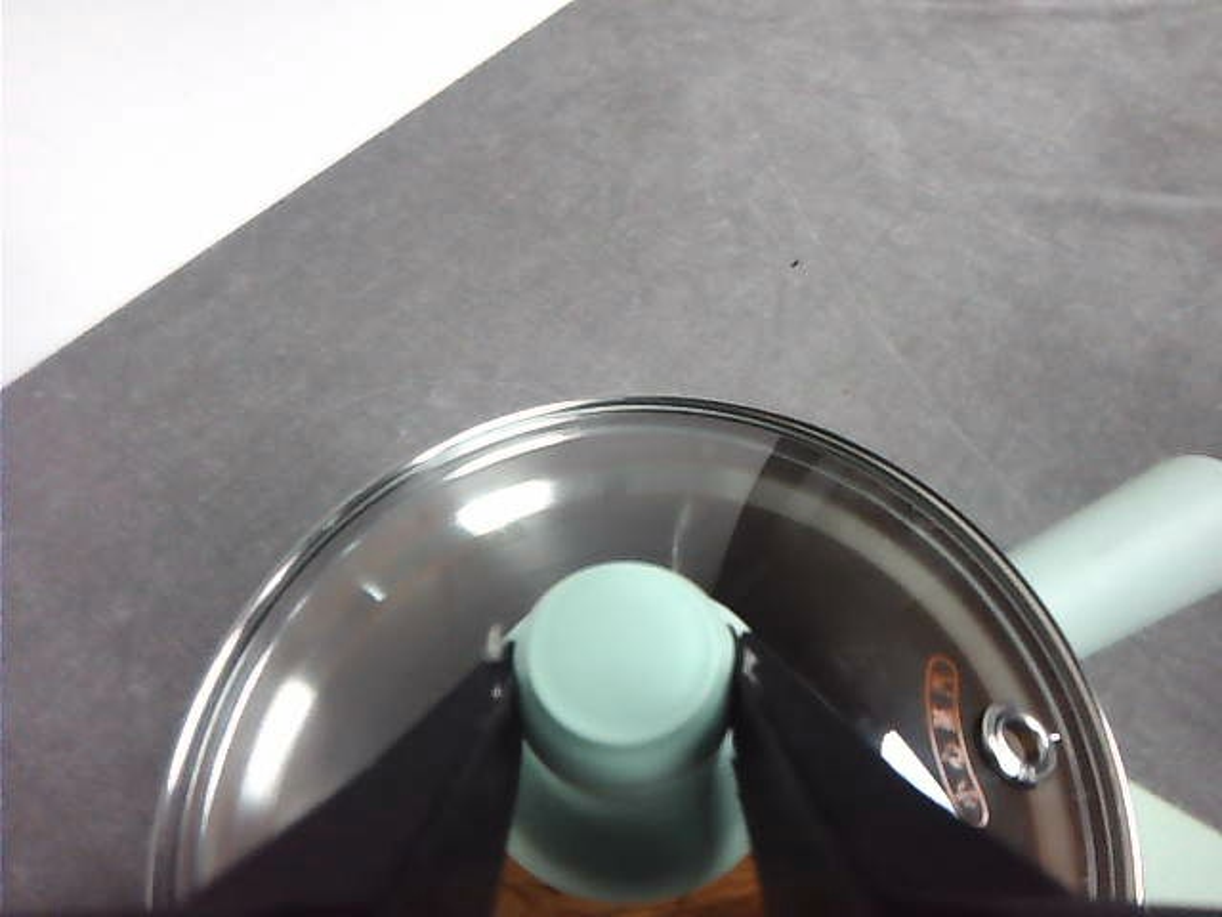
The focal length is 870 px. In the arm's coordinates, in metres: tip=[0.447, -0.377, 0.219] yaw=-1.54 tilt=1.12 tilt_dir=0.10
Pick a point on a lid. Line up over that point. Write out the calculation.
Lid: pixel (380, 631)
Spot straight below the gripper: (632, 668)
Gap right in the picture ≈ -0.057 m
Gap up in the picture ≈ 0.035 m
Picture right, in the arm's axes = (cos(yaw), sin(yaw)) = (cos(-1.54), sin(-1.54)) = (0.031, -1.000)
Picture up, in the arm's axes = (-sin(yaw), cos(yaw)) = (1.000, 0.031)
Move = gap right · picture right + gap up · picture up = -0.057 · (0.031, -1.000) + 0.035 · (1.000, 0.031) = (0.033, 0.058) m
Goal = tip + move = (0.447, -0.377) + (0.033, 0.058) = (0.480, -0.319) m
Length of the move = √(0.033² + 0.058²) = 0.067 m
Lined up before moving (within 0.02 m)? 0.067 ≥ 0.02, so no
